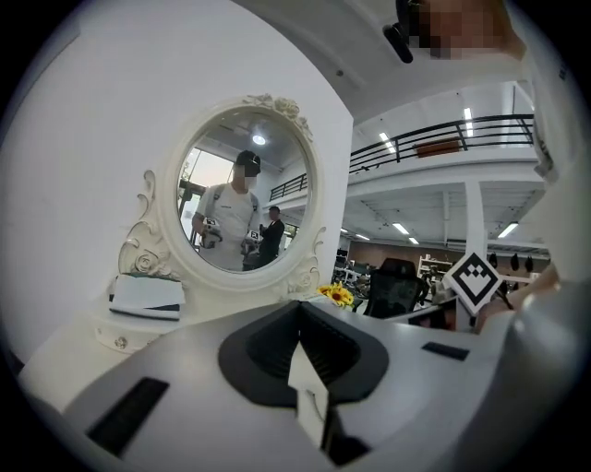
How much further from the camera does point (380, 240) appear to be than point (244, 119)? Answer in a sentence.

Measured from the camera, point (380, 240) sits behind point (244, 119) by 4.82 m.

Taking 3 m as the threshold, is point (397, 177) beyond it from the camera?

No

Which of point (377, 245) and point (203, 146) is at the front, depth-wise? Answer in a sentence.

Comparing point (377, 245) and point (203, 146), the smaller distance from the camera belongs to point (203, 146).

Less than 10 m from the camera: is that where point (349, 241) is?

Yes

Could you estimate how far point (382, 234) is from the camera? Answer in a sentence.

In camera coordinates, point (382, 234) has a depth of 4.90 m.

